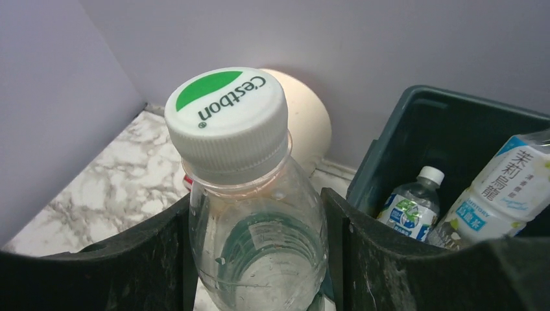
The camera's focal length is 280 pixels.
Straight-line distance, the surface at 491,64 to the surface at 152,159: 0.75 m.
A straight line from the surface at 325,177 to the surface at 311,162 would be 0.15 m long.
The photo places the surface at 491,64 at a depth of 0.37 m.
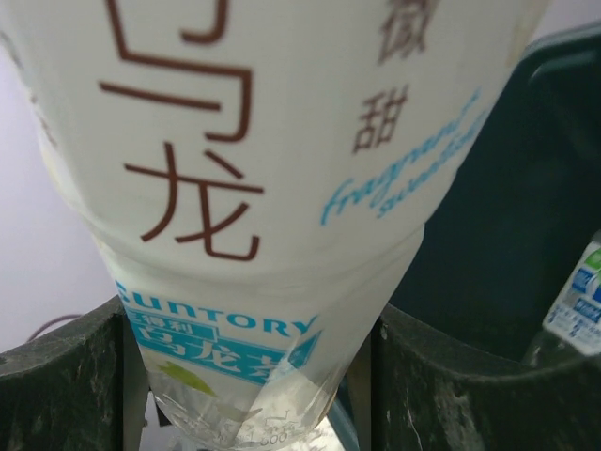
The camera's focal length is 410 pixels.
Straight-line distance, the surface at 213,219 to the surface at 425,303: 0.27 m.
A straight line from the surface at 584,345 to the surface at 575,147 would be 0.14 m long.
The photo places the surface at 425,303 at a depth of 0.30 m.
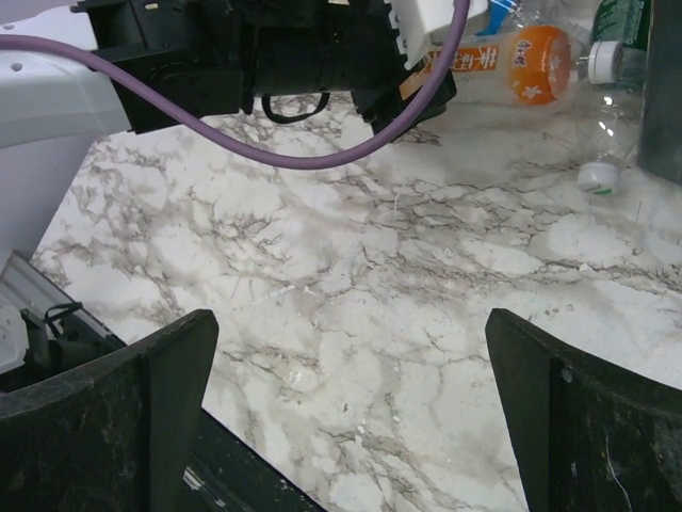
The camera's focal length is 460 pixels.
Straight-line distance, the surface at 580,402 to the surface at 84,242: 0.75 m.
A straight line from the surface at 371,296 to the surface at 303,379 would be 0.11 m long.
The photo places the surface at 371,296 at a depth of 0.48 m.
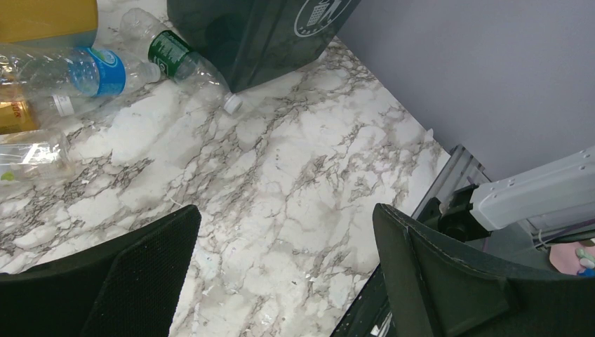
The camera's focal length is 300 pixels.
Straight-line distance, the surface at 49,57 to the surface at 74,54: 0.03 m.
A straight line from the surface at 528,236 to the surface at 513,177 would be 0.41 m long.
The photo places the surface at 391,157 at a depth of 0.67 m.
